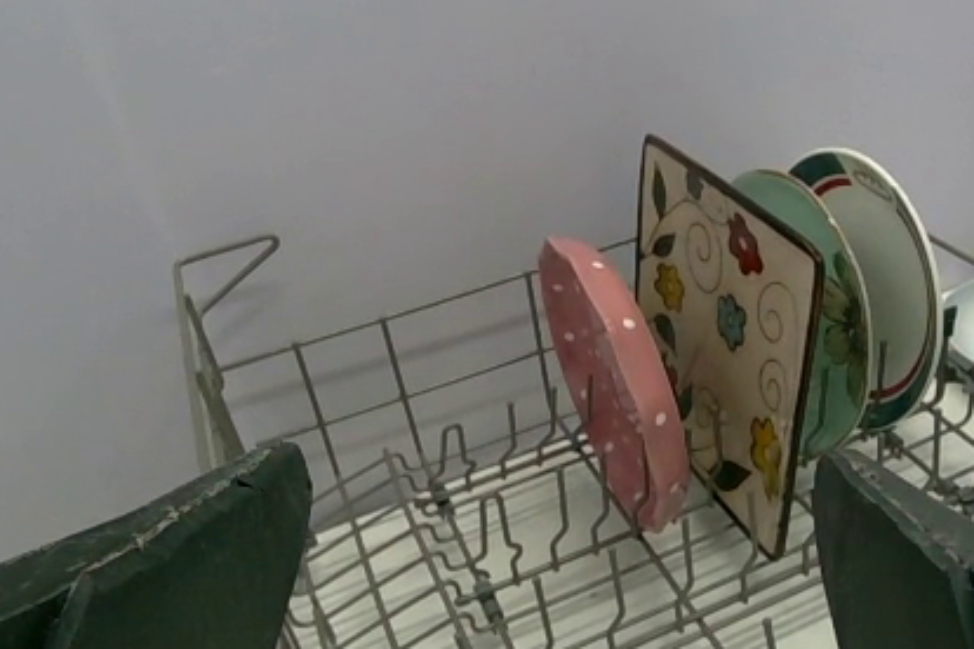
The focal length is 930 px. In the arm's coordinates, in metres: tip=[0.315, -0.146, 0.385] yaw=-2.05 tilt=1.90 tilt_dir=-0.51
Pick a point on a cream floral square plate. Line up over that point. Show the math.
Cream floral square plate: pixel (730, 278)
Going straight down, the gripper lands: below the picture
Offset right in the picture ≈ 0.066 m
Offset up in the picture ≈ 0.384 m
Picture right, in the arm's axes = (cos(yaw), sin(yaw)) = (cos(-2.05), sin(-2.05)) = (-0.461, -0.887)
Picture up, in the arm's axes = (-sin(yaw), cos(yaw)) = (0.887, -0.461)
Move = offset right * picture right + offset up * picture up = 0.066 * (-0.461, -0.887) + 0.384 * (0.887, -0.461) = (0.310, -0.236) m
Goal = tip + move = (0.315, -0.146) + (0.310, -0.236) = (0.625, -0.382) m
Length of the move = sqrt(0.310^2 + (-0.236)^2) = 0.390 m
Already lined up (within 0.02 m)? 0.390 >= 0.02, so no
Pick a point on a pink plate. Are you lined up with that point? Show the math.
Pink plate: pixel (603, 344)
Going straight down, the gripper lands: below the picture
Offset right in the picture ≈ -0.010 m
Offset up in the picture ≈ 0.324 m
Picture right, in the arm's axes = (cos(yaw), sin(yaw)) = (cos(-2.05), sin(-2.05)) = (-0.461, -0.887)
Picture up, in the arm's axes = (-sin(yaw), cos(yaw)) = (0.887, -0.461)
Move = offset right * picture right + offset up * picture up = -0.010 * (-0.461, -0.887) + 0.324 * (0.887, -0.461) = (0.292, -0.140) m
Goal = tip + move = (0.315, -0.146) + (0.292, -0.140) = (0.607, -0.286) m
Length of the move = sqrt(0.292^2 + (-0.140)^2) = 0.324 m
Lined up (within 0.02 m)? 0.324 >= 0.02, so no
